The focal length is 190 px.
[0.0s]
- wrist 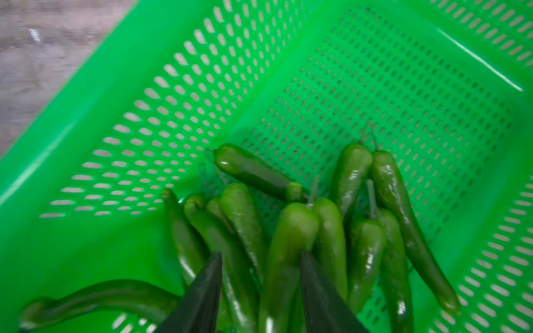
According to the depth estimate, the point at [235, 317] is 10.2 centimetres from the camera.
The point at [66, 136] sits 7.8 centimetres from the camera.
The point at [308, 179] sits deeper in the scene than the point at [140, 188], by 3.4 centimetres.
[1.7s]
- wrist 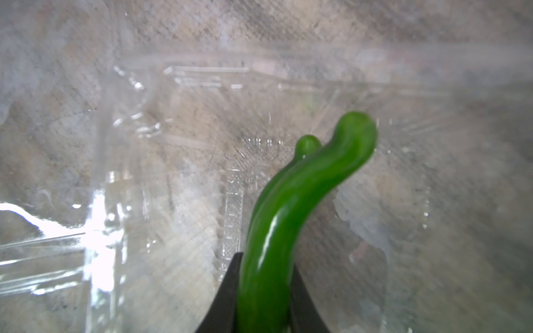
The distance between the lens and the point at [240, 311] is 6.5 centimetres.
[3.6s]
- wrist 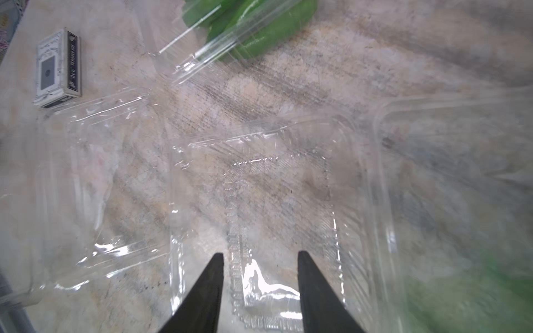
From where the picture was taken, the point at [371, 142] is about 15.4 centimetres away.
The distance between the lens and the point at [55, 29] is 29.7 centimetres.
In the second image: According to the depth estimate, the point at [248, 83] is 10.0 centimetres from the camera.
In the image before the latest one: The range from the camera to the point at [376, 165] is 9.1 centimetres.
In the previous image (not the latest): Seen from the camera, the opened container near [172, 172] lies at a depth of 10.7 centimetres.
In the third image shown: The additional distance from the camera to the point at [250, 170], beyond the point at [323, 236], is 2.4 centimetres.
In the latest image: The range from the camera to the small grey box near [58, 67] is 25.5 centimetres.
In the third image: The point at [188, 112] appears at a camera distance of 20.8 centimetres.
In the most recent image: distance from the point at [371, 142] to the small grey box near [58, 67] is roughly 39.7 centimetres
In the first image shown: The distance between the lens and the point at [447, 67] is 16.5 centimetres.
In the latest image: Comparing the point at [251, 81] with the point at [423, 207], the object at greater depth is the point at [251, 81].
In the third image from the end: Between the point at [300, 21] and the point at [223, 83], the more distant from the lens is the point at [300, 21].
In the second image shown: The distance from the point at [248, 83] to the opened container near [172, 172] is 6.3 centimetres.
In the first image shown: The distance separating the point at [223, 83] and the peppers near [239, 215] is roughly 8.3 centimetres.
